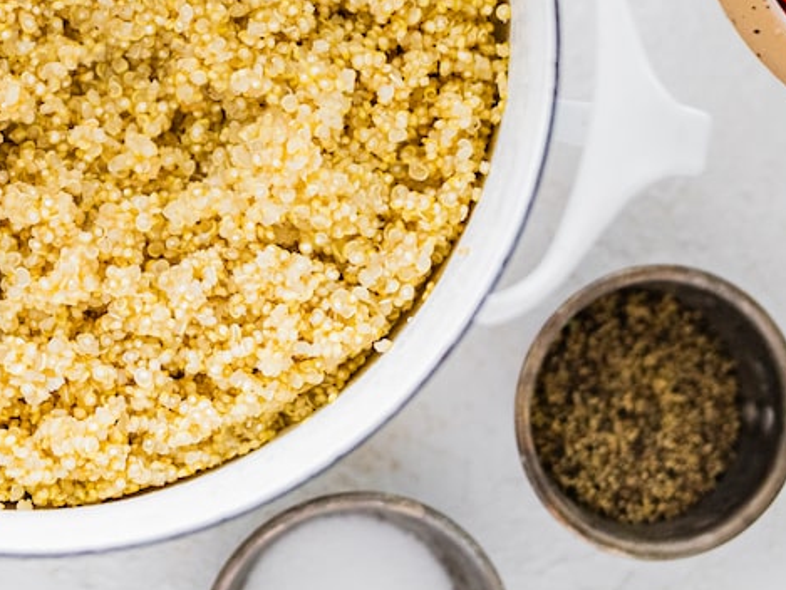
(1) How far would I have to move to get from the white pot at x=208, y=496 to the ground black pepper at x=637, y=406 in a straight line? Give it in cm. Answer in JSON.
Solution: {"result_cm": 10.9}
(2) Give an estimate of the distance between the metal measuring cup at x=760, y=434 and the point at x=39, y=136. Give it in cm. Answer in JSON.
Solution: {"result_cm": 17.6}
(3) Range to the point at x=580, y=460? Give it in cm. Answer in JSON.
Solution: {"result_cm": 53.5}
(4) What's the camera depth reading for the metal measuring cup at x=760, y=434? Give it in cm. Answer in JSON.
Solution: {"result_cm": 53.9}
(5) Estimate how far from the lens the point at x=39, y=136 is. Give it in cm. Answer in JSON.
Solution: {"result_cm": 50.0}
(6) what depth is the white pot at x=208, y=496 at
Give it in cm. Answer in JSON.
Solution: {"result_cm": 49.2}
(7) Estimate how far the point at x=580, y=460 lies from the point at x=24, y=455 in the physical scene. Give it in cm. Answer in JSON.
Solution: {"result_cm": 12.7}
